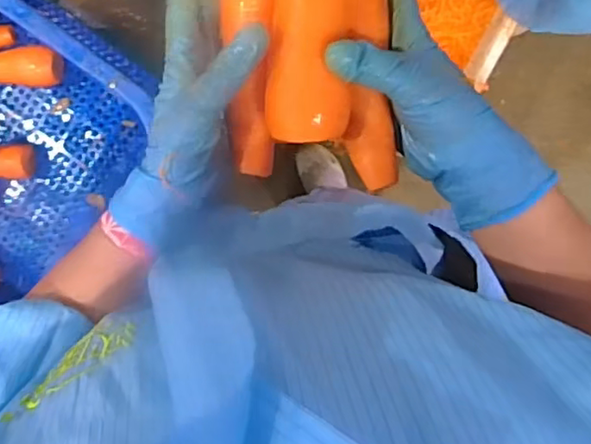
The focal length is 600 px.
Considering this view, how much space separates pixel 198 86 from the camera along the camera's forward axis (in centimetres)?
32.9

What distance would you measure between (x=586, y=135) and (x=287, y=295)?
4.009 feet

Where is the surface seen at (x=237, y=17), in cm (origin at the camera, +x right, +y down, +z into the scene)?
(-3.5, -12.5, 35.9)

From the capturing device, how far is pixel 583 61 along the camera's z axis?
4.337 feet

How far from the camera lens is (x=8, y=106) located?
78.9cm

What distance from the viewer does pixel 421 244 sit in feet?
1.65

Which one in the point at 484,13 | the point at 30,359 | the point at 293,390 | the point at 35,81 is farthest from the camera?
the point at 484,13

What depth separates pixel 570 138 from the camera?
53.76 inches

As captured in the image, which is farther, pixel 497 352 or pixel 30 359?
pixel 30 359

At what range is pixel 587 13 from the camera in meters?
0.75

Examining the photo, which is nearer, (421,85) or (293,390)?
(293,390)

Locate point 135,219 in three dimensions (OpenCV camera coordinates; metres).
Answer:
(-0.098, -0.001, 0.359)

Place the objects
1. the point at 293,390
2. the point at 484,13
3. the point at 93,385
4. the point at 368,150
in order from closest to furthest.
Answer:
1. the point at 293,390
2. the point at 93,385
3. the point at 368,150
4. the point at 484,13

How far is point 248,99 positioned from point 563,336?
0.20 m

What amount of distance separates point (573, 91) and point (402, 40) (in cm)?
111.7

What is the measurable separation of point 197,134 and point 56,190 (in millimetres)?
558

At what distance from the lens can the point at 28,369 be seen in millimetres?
338

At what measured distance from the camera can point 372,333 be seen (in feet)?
0.94

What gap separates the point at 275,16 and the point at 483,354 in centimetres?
20.3

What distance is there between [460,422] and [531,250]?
0.18 meters

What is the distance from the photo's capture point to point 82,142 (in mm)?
804

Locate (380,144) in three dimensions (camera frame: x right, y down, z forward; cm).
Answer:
(5.2, -4.9, 38.1)

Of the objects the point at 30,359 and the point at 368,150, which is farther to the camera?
the point at 368,150
